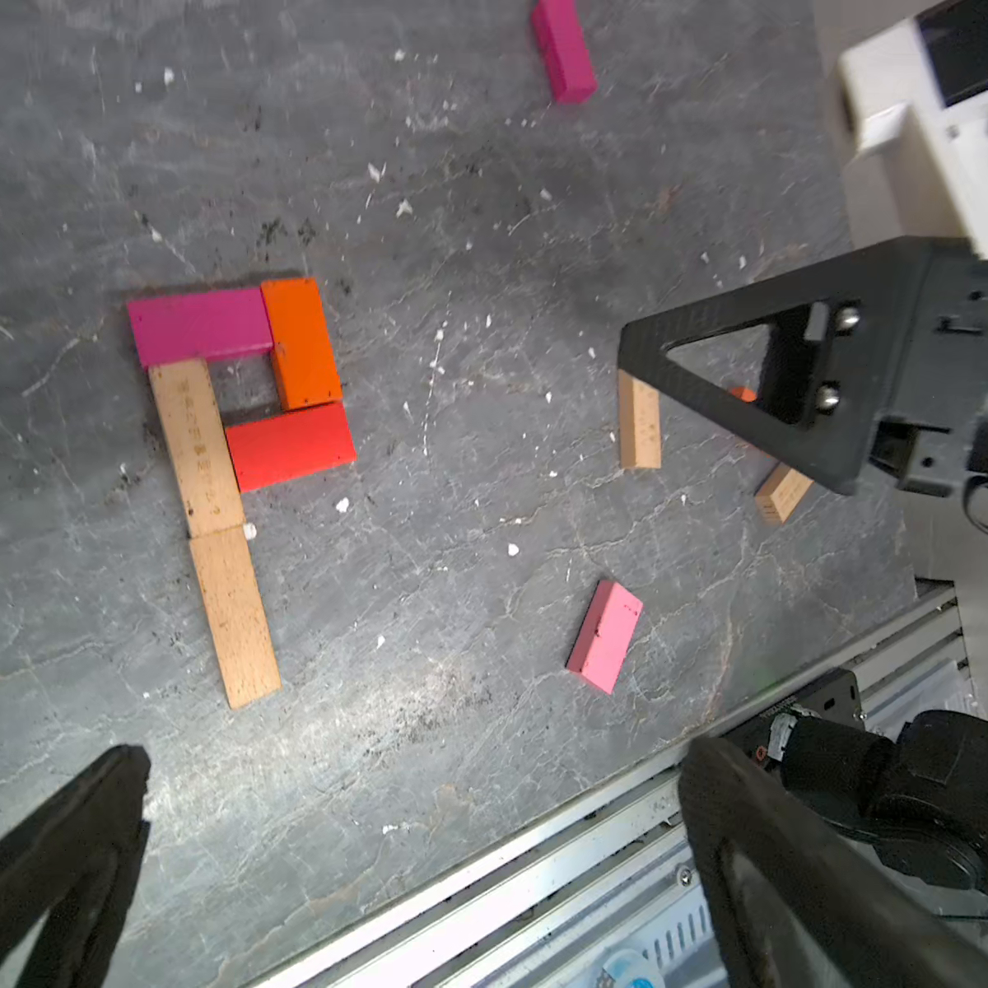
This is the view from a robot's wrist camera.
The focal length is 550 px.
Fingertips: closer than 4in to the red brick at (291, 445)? No
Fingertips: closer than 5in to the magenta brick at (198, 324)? No
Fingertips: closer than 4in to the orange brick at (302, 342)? No
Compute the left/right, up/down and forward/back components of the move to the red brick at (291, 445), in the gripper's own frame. 2.4in to the left, then 0.9in down, then 7.3in forward
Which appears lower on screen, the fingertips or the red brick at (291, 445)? The fingertips
